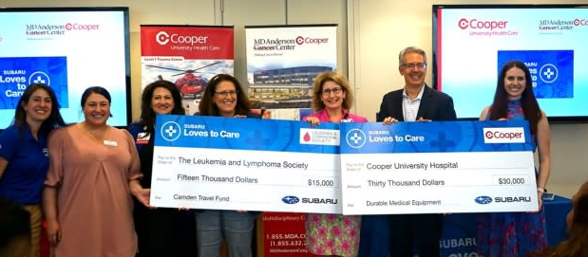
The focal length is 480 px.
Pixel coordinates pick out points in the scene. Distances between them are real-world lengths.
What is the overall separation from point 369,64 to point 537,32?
5.53 ft

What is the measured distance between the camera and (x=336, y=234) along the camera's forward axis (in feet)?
9.60

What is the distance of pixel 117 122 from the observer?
4.79 meters

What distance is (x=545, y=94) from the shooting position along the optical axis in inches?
193

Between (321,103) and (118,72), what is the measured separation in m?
2.49

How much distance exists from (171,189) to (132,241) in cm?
44

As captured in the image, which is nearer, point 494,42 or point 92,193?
point 92,193

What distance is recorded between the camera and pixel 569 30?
4.85 m

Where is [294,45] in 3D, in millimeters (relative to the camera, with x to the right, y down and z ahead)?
(0, -810, 4739)

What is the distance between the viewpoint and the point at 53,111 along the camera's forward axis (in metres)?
3.01

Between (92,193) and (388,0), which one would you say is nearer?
(92,193)

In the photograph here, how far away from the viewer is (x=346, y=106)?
10.3ft

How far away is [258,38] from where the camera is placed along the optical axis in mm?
4742

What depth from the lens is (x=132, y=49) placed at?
495cm

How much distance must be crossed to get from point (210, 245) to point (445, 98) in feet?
5.82

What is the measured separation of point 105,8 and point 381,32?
2766mm

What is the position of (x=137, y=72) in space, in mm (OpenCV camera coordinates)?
(-1609, -575, 4980)

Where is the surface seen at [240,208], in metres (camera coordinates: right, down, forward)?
(-0.31, 0.47, 2.86)

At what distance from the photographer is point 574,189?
525 cm

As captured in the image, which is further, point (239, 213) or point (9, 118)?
point (9, 118)

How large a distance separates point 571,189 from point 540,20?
188 centimetres
